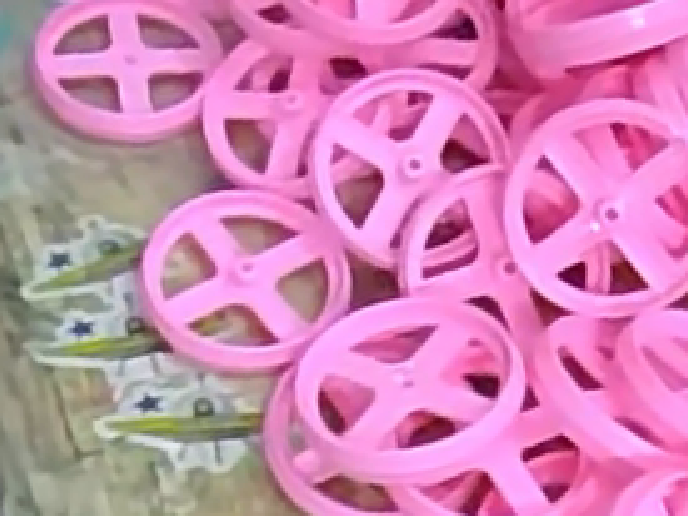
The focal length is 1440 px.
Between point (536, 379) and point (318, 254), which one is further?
point (318, 254)

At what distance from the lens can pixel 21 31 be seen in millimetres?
517

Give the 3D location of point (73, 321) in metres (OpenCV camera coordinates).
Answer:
(-0.083, 0.020, 0.447)

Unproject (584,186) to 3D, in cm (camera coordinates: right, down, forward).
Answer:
(7.3, -2.2, 43.6)

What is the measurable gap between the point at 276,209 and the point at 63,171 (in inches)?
2.87

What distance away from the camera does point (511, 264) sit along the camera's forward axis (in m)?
0.446

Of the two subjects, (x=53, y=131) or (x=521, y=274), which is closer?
(x=521, y=274)

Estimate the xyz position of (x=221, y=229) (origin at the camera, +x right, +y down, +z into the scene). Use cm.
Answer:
(-4.0, -0.9, 47.2)

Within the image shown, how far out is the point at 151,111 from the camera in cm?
49.9

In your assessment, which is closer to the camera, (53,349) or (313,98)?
(53,349)

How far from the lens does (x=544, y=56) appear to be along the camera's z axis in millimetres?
448

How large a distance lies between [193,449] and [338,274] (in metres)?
0.078

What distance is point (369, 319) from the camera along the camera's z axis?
0.432 meters

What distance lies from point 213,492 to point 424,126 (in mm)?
138

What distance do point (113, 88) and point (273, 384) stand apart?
5.18 inches

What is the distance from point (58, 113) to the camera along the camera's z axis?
496 millimetres

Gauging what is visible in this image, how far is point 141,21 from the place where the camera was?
0.525 m

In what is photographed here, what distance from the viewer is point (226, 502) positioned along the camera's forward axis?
416mm

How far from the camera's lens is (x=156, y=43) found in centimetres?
51.8

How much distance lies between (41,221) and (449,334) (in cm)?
14.0

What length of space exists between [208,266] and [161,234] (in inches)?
0.77
